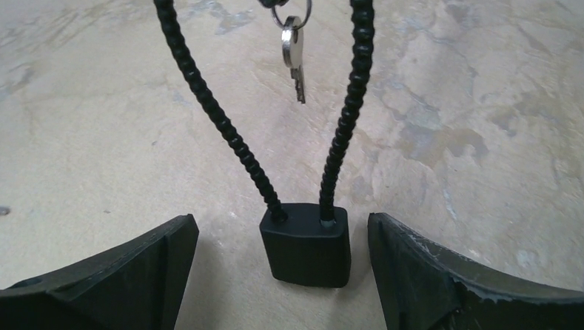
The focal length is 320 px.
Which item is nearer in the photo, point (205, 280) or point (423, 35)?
point (205, 280)

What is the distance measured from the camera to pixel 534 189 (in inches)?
6.14

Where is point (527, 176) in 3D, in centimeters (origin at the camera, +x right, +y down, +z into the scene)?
(12.2, 0.6, 16.0)

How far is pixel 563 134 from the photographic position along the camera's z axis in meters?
0.17

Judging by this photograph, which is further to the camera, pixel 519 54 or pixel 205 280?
pixel 519 54

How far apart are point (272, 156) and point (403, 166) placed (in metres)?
0.07

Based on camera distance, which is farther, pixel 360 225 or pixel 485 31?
pixel 485 31

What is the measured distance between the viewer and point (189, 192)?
0.561 feet

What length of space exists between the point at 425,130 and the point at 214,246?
13.1cm

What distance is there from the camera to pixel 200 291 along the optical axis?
143 mm

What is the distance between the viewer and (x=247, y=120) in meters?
0.19

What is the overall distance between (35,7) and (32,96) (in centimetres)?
11.7

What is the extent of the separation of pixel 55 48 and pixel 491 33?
32.3 cm

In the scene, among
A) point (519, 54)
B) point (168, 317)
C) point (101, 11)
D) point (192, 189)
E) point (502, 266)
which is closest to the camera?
point (168, 317)

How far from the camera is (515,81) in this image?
0.636 feet

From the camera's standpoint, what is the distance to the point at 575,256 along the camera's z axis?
13.8 cm

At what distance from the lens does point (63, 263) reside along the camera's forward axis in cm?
15.6

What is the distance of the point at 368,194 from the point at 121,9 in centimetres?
25.7

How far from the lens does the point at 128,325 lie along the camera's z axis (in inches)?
3.52

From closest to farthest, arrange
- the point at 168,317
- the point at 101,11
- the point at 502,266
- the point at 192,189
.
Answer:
the point at 168,317
the point at 502,266
the point at 192,189
the point at 101,11

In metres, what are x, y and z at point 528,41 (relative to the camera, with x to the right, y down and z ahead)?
(0.162, -0.085, 0.212)

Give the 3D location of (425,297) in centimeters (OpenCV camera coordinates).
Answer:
(3.7, 3.6, 8.5)

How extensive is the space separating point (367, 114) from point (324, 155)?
3.9cm
